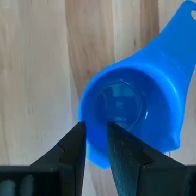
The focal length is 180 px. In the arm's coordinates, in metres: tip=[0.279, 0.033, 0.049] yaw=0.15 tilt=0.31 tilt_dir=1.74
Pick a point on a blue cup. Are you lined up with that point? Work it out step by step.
Blue cup: pixel (135, 109)
Going straight down, the gripper lands at: (93, 119)
Gap right in the picture: about 0.041 m
Gap up in the picture: about 0.008 m
Picture right, in the arm's axes = (cos(yaw), sin(yaw)) = (cos(0.15), sin(0.15)) = (0.989, 0.149)
Picture up, in the arm's axes = (-sin(yaw), cos(yaw)) = (-0.149, 0.989)
Move = gap right * picture right + gap up * picture up = 0.041 * (0.989, 0.149) + 0.008 * (-0.149, 0.989) = (0.039, 0.014) m
Goal = tip + move = (0.279, 0.033) + (0.039, 0.014) = (0.318, 0.047) m
Distance to move = sqrt(0.039^2 + 0.014^2) = 0.041 m
Lined up (within 0.02 m)? 0.041 >= 0.02, so no
